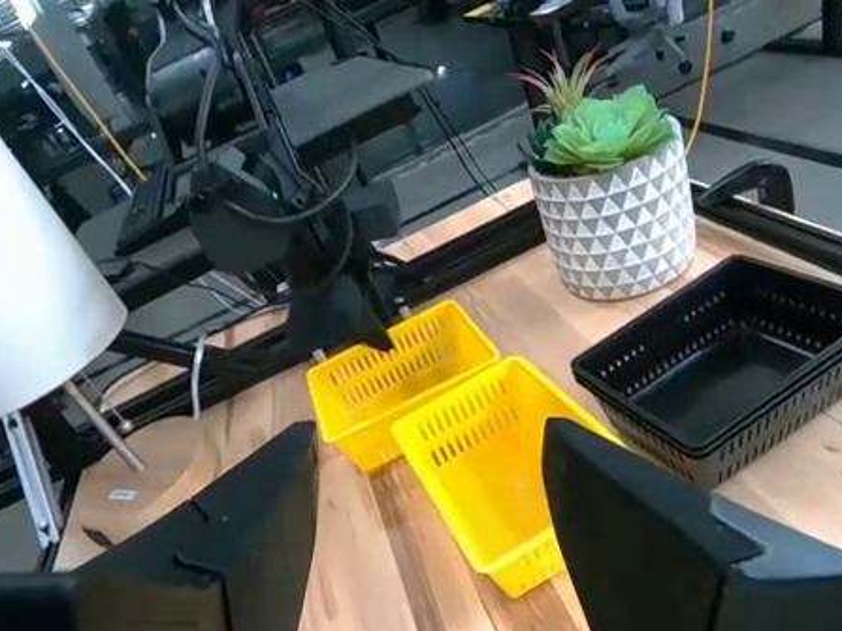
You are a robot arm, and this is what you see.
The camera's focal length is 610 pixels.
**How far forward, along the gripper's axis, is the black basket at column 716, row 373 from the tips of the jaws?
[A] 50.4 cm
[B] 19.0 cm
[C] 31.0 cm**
[C]

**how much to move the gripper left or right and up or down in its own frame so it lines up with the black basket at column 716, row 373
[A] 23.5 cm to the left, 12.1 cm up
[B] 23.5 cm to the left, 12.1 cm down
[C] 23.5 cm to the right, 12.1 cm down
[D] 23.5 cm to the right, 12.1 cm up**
[C]

